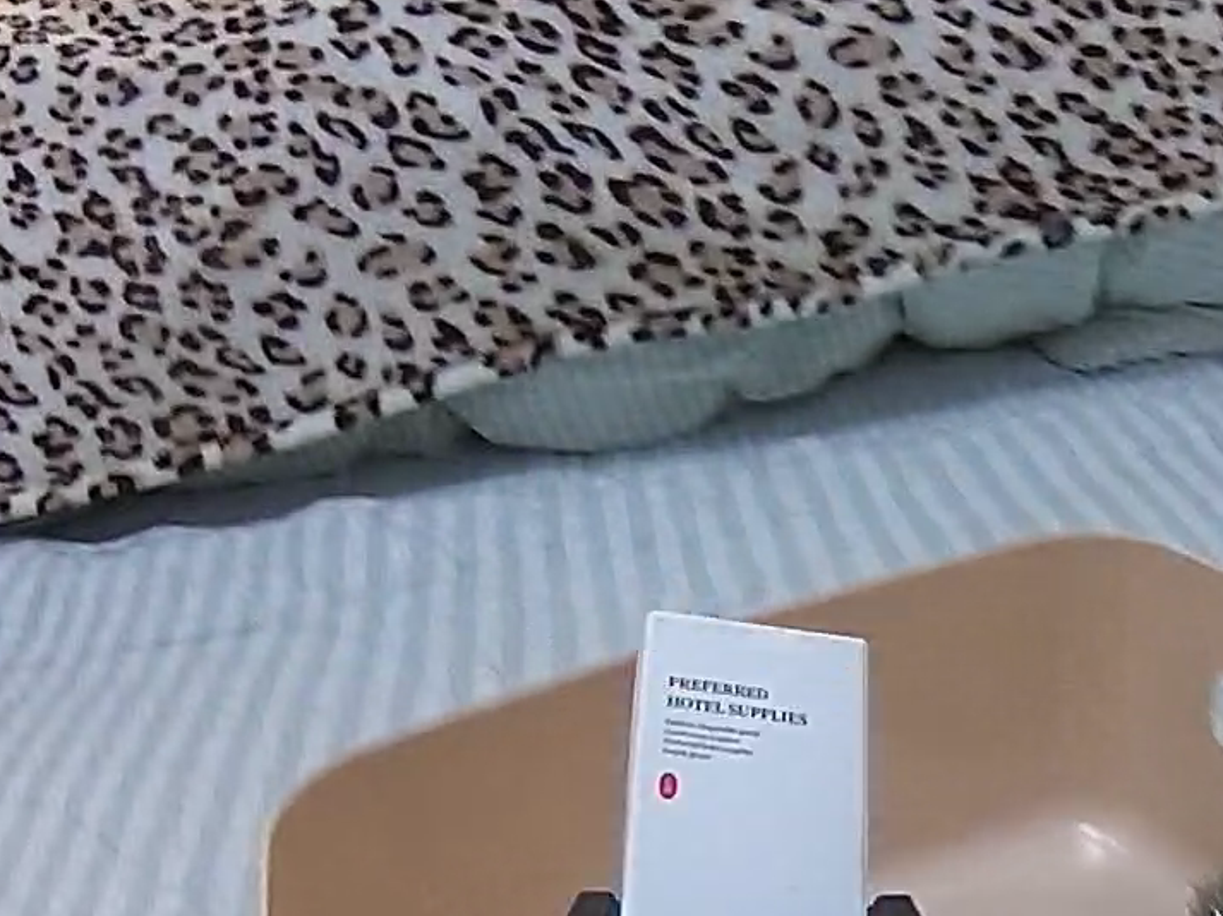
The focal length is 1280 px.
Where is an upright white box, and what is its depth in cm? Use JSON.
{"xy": [747, 836], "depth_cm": 15.2}
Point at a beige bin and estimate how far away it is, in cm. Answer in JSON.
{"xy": [1091, 680], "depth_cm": 43.3}
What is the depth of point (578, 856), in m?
0.385
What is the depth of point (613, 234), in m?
0.712
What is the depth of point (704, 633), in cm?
16.7
